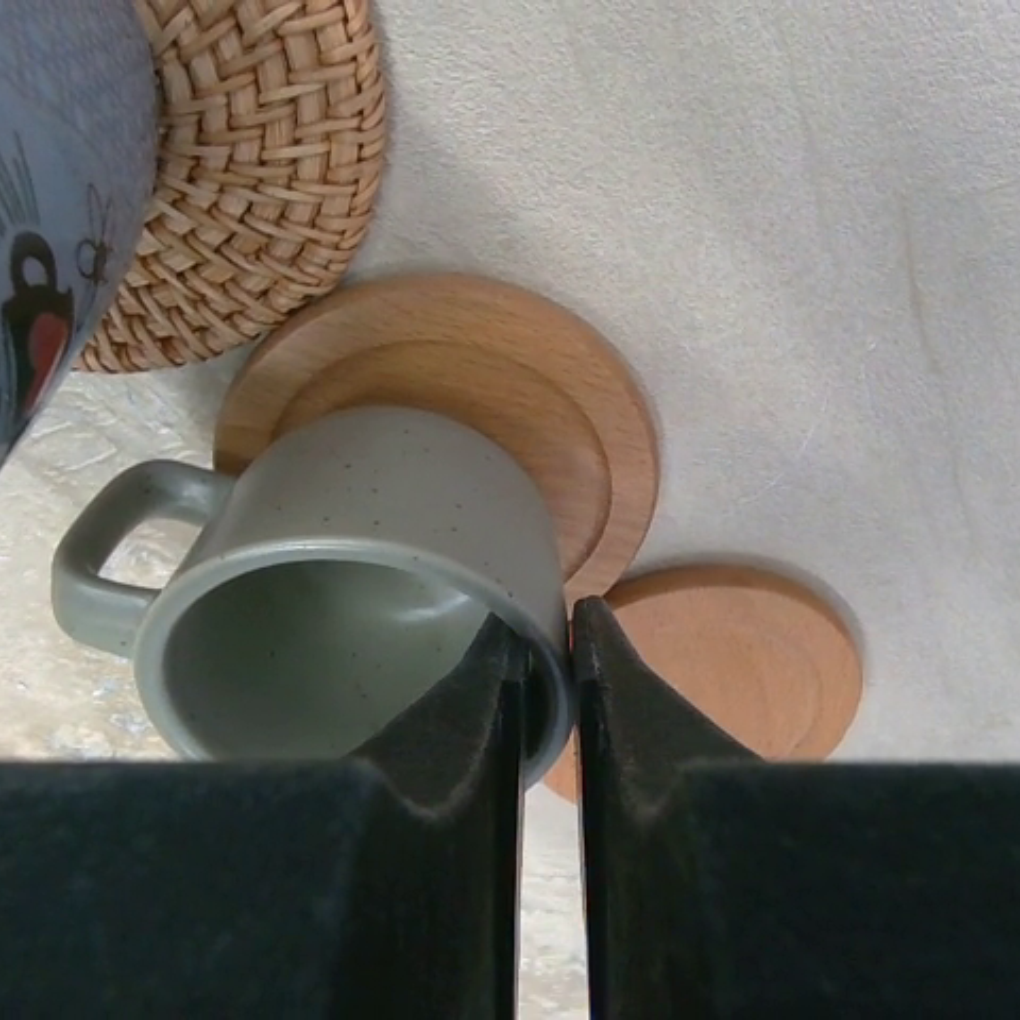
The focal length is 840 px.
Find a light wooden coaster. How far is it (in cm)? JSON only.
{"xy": [513, 394], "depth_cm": 15.8}
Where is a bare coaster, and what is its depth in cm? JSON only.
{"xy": [746, 659], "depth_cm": 20.6}
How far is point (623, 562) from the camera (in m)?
0.184
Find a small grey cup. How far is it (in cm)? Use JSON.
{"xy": [375, 519], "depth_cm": 11.6}
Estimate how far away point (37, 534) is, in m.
0.177
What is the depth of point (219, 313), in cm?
14.7
